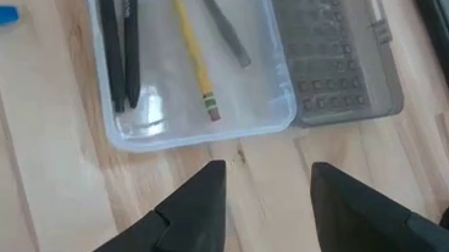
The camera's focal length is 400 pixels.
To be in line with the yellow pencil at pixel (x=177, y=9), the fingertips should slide 5.3 centimeters left.
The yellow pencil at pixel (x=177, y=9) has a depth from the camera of 29.6 centimeters.
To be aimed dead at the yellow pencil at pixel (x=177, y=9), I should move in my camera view up.
